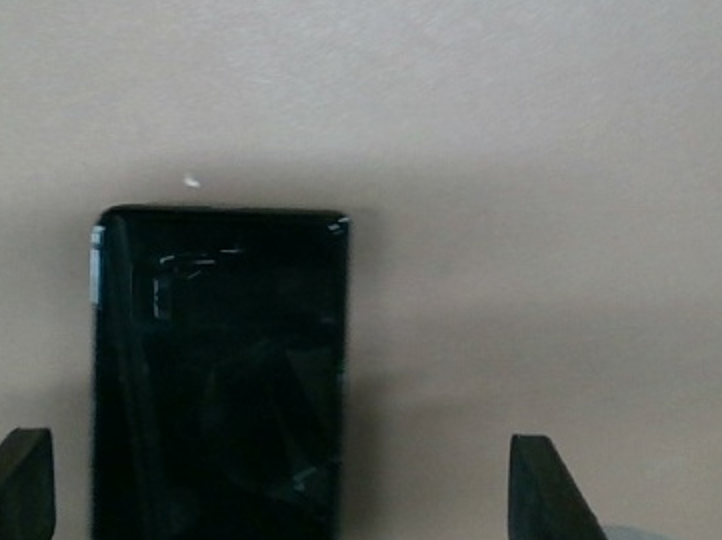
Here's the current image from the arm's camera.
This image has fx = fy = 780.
<question>Q: lateral offset of the long black phone seen at x=221, y=421 from the end effector's fingertips.</question>
<answer>21 millimetres to the left</answer>
<question>What is the depth gap between the gripper fingertips and the long black phone seen at x=221, y=421, along the approach direction only?</question>
<answer>50 millimetres</answer>
